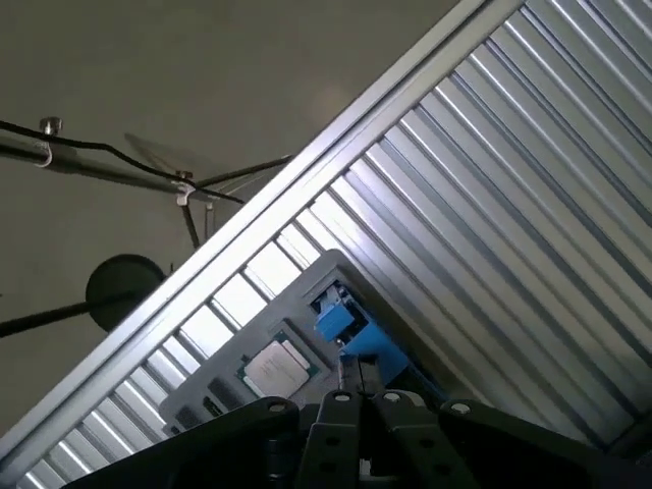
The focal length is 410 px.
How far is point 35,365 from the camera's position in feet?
3.882

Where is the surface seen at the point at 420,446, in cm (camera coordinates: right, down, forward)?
(2.1, 4.4, 9.0)

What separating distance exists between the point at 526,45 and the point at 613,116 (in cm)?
9.5

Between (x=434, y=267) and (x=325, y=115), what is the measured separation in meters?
0.894

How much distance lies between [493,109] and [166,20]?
1140mm

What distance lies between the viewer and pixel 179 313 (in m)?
0.343

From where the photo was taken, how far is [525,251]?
33.6 cm

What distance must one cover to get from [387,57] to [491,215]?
0.945 metres

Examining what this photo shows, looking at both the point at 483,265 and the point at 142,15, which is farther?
the point at 142,15

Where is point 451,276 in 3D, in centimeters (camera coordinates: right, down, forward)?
(10.6, 2.2, 33.7)

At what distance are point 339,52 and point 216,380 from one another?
104.8 cm

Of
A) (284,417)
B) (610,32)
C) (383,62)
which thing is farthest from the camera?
(383,62)

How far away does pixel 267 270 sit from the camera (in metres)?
0.341

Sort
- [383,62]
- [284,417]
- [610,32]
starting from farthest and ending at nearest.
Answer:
1. [383,62]
2. [610,32]
3. [284,417]

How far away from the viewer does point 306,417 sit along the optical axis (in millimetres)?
116

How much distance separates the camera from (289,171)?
0.340m

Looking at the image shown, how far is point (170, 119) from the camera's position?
1.145 metres

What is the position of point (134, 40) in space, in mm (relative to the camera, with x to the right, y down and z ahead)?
(-547, -604, 1147)

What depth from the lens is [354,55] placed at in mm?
1131

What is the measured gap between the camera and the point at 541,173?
336 mm

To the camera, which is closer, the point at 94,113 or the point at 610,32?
the point at 610,32

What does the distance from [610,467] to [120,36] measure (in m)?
1.412

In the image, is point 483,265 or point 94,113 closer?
point 483,265
